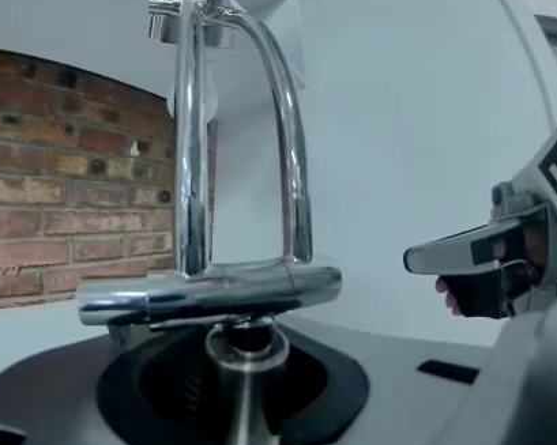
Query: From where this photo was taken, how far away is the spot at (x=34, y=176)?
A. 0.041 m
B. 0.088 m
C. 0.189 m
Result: C. 0.189 m
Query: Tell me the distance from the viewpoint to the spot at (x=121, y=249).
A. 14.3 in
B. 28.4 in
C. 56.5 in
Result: A. 14.3 in
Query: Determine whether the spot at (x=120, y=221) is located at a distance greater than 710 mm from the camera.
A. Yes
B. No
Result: B. No
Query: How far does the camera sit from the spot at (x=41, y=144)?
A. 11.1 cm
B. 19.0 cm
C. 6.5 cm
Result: B. 19.0 cm
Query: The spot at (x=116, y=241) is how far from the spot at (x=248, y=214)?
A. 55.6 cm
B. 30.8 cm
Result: B. 30.8 cm
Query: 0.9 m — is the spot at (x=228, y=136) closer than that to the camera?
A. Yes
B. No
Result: A. Yes
